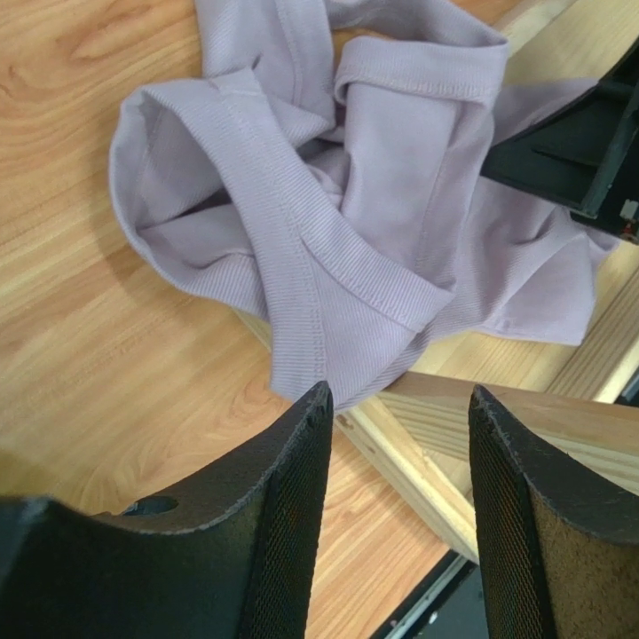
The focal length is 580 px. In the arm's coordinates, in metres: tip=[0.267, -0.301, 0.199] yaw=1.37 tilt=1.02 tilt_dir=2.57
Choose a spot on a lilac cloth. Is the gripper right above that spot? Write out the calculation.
Lilac cloth: pixel (310, 209)
Going straight down, the gripper lands at: (266, 377)
Offset right in the picture ≈ 0.022 m
Offset up in the picture ≈ 0.078 m
Picture right, in the arm's axes = (cos(yaw), sin(yaw)) = (cos(1.37), sin(1.37)) = (0.199, 0.980)
Picture up, in the arm's axes = (-sin(yaw), cos(yaw)) = (-0.980, 0.199)
Move = offset right * picture right + offset up * picture up = 0.022 * (0.199, 0.980) + 0.078 * (-0.980, 0.199) = (-0.072, 0.037) m
Goal = tip + move = (0.267, -0.301) + (-0.072, 0.037) = (0.195, -0.264) m
Length of the move = sqrt((-0.072)^2 + 0.037^2) = 0.081 m
Lined up (within 0.02 m)? 0.081 >= 0.02, so no
